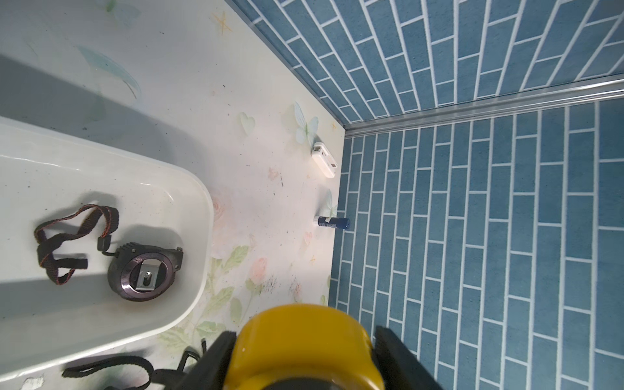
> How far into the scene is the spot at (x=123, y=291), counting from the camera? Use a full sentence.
The camera's distance to the spot at (x=123, y=291) comes out to 0.229 m.
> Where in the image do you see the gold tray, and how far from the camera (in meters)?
I don't see the gold tray anywhere in the frame.
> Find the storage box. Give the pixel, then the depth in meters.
(x=202, y=216), 0.273 m
